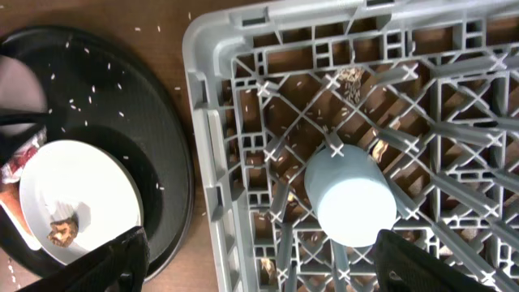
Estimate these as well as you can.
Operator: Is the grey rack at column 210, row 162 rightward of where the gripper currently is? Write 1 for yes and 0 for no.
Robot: 0
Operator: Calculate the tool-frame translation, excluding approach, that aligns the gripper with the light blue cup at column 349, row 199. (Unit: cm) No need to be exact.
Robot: 7 to the right / 4 down
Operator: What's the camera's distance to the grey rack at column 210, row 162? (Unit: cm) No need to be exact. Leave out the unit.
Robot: 22
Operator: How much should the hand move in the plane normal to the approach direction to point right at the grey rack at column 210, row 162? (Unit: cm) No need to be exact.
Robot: 4 to the left / 4 down
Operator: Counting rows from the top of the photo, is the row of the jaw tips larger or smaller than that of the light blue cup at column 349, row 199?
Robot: larger
